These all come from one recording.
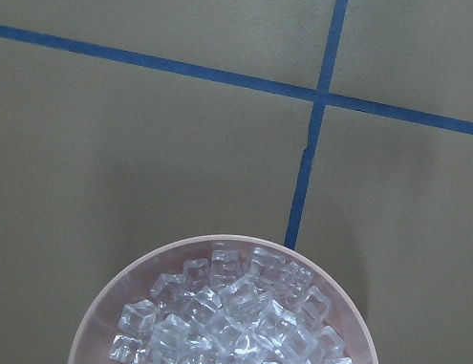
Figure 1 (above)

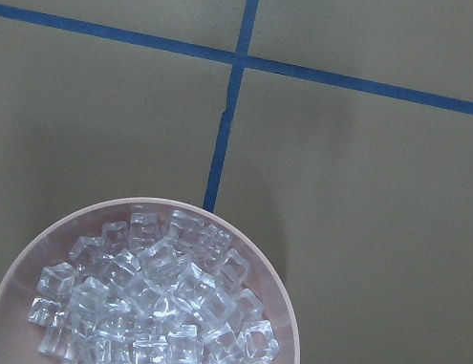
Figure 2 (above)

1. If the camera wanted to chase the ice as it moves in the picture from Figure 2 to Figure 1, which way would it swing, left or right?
right
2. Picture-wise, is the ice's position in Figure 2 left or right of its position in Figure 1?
left
